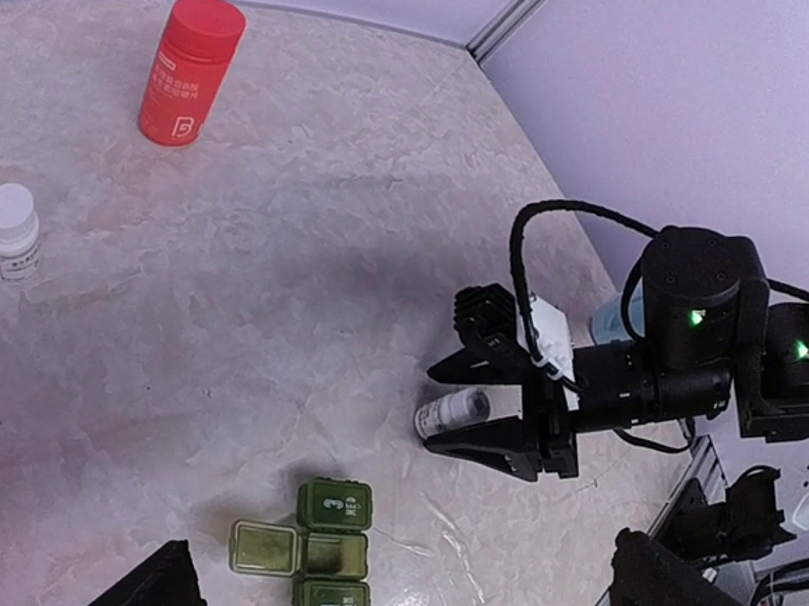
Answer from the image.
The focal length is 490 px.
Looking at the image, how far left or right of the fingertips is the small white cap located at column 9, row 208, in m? 0.197 metres to the left
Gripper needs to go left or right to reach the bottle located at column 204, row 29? Left
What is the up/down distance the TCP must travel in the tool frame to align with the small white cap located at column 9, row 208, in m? 0.058 metres up
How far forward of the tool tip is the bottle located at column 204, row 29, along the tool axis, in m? 0.241 metres
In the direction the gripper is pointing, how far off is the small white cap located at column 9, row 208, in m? 0.135 metres
